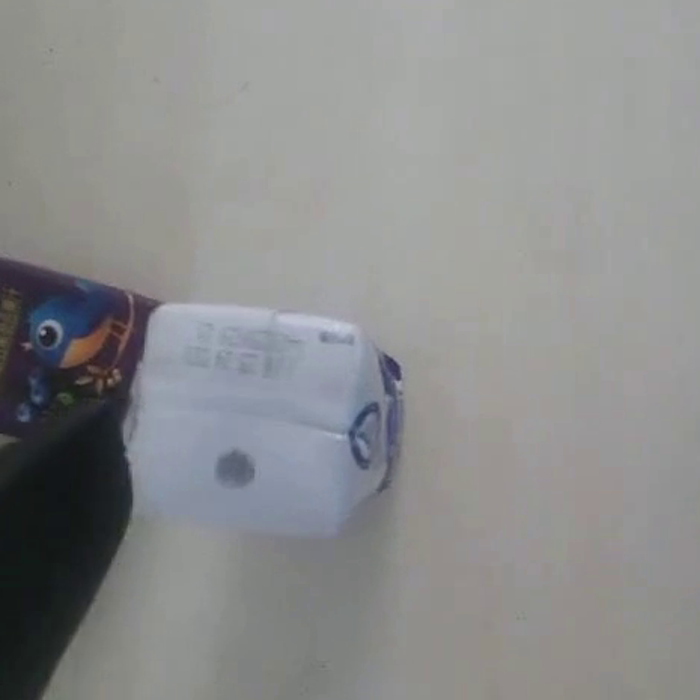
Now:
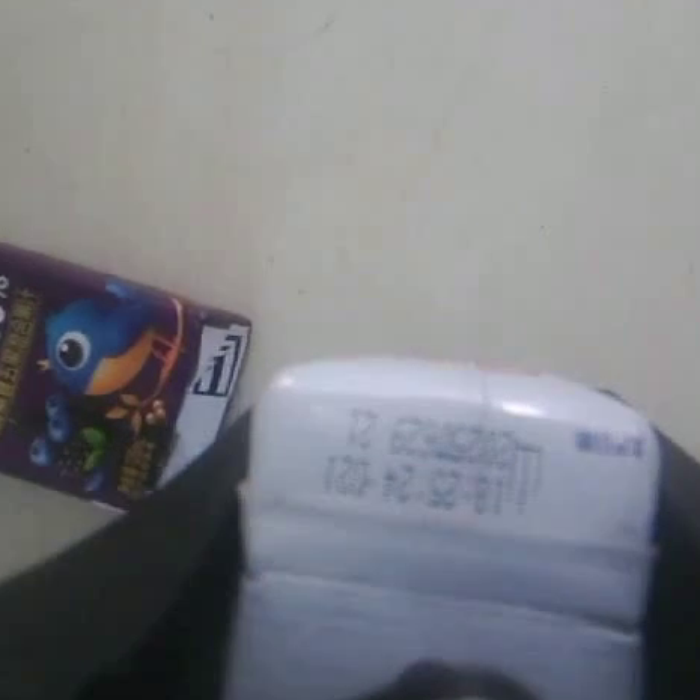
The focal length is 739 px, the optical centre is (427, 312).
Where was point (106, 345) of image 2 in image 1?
[75, 329]
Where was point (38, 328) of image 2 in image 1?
[21, 319]
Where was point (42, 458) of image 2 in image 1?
[26, 417]
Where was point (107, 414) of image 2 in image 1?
[77, 381]
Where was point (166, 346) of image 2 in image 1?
[121, 328]
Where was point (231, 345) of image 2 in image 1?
hidden
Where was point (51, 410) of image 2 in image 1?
[33, 380]
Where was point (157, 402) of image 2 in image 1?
[115, 370]
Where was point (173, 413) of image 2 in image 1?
[128, 378]
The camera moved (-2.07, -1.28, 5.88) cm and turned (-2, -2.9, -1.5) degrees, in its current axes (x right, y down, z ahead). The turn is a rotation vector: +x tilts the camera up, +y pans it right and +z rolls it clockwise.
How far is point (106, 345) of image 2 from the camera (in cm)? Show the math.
Match in image 1: (75, 329)
Lens distortion: small
Without the rotation = (75, 329) rotated by (2, 2.9, 1.5) degrees = (120, 295)
Disparity in y = 295 − 345 = -50 px
Pixels from centre = 295 − 312 = -17 px
Depth = (focal length × move down − pixels from centre × move ahead) / disparity = (739 × (-1.28) − (-17) × 5.88) / (-50) = (-945.92 − (-99.96)) / (-50) = -845.96 / (-50) = 16.9 cm
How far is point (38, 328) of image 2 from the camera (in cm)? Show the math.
Match in image 1: (21, 319)
Lens distortion: small
Without the rotation = (21, 319) rotated by (2, 2.9, 1.5) degrees = (69, 283)
Disparity in y = 283 − 328 = -45 px
Pixels from centre = 283 − 312 = -29 px
Depth = (focal length × move down − pixels from centre × move ahead) / disparity = (739 × (-1.28) − (-29) × 5.88) / (-45) = (-945.92 − (-170.52)) / (-45) = -775.4 / (-45) = 17.2 cm
